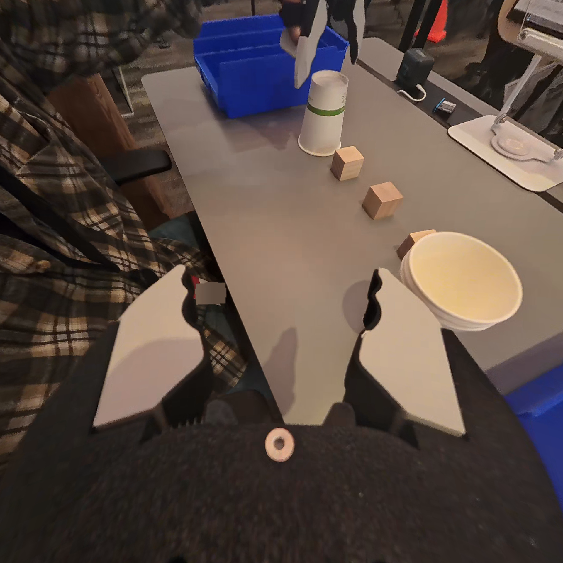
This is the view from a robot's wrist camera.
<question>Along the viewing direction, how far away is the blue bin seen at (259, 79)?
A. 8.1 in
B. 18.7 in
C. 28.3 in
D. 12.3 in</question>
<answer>B.</answer>
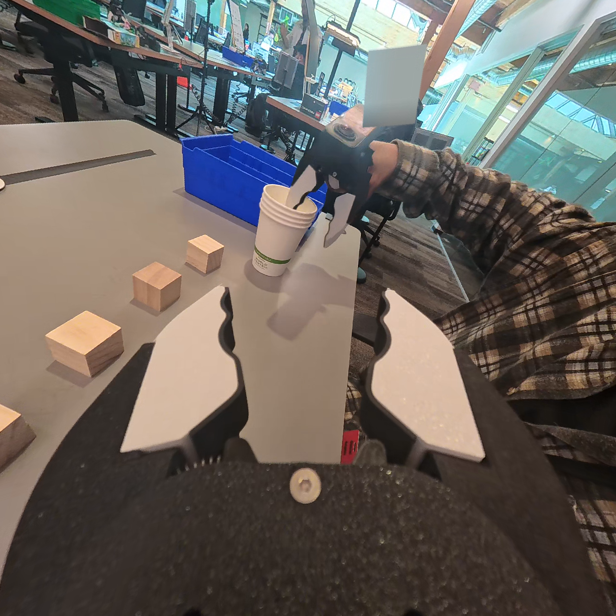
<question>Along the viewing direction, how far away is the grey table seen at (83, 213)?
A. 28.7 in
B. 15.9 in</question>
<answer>B.</answer>
